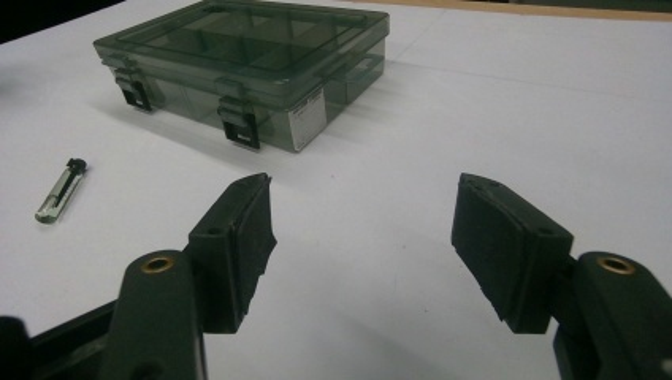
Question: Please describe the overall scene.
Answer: The scene shows a white surface viewed from behind two black gripper fingers, which are open with nothing between them. A translucent dark green case with two black latches stands towards the back, with its lid closed. A small slender object with a dark end lies on the left side.

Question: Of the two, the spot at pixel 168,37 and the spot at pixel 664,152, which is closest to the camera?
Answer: The spot at pixel 664,152.

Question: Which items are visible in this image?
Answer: A translucent dark green case, a small slender object with a dark end, and a pair of black gripper fingers are visible above a white surface.

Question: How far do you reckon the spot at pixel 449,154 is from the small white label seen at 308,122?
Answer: ~0.089 m.

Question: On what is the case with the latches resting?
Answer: The case is resting on a white surface.

